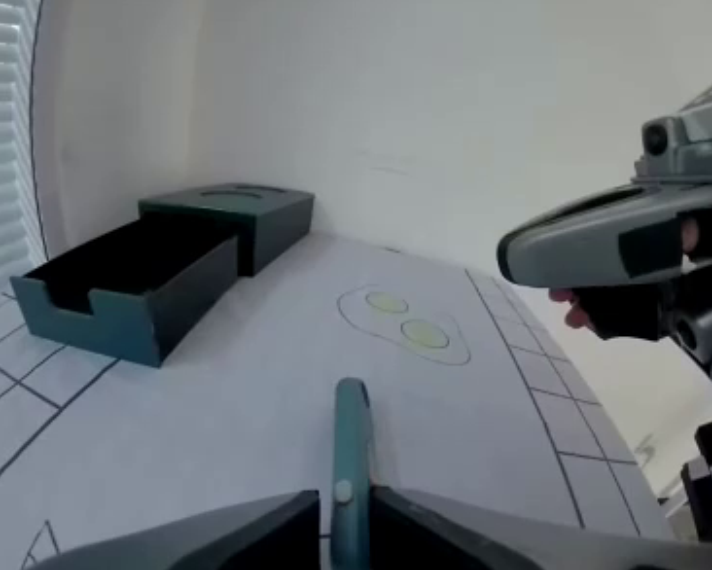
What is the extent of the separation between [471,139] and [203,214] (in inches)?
15.88

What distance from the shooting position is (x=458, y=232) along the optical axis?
19.47 inches

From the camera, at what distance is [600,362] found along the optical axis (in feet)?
1.679

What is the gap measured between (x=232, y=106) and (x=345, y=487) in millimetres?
578

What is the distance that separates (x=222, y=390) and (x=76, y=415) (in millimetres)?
85

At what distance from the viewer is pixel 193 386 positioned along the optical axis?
0.497 feet

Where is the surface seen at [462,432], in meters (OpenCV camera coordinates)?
(0.067, 0.089, 0.160)

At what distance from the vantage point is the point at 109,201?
338 millimetres

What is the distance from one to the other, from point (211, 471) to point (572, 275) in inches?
7.30

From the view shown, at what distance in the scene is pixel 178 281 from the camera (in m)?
0.174

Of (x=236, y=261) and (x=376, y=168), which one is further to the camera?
(x=376, y=168)

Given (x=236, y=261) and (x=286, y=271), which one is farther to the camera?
(x=286, y=271)

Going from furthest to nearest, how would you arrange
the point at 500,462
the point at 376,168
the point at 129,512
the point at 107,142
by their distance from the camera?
the point at 376,168
the point at 107,142
the point at 500,462
the point at 129,512

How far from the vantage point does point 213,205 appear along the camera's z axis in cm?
29.5

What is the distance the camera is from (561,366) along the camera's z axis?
0.262 meters

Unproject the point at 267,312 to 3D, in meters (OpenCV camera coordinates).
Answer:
(-0.076, 0.022, 0.246)

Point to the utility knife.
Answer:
(353, 442)

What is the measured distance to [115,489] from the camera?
0.274 feet
